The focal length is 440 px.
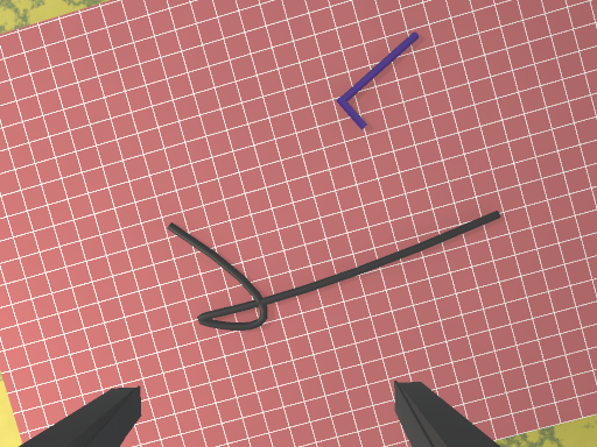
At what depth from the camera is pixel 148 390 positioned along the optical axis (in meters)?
0.371

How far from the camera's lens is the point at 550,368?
360mm

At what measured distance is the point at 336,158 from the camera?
0.360m

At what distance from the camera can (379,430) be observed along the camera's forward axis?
14.43 inches

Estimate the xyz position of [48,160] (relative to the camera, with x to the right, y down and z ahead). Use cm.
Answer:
(-21.0, -5.3, 36.7)

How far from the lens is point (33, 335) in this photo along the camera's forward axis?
0.373 m

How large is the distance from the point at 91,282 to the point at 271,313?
154mm

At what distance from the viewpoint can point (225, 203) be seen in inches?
14.33

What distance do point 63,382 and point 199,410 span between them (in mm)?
119

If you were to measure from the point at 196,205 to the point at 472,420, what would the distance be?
0.957 ft

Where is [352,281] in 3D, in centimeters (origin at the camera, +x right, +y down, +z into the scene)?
(4.5, 4.8, 36.3)

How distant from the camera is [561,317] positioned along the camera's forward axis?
0.359 metres

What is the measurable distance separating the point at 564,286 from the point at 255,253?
255mm

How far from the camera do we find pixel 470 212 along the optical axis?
1.175 ft
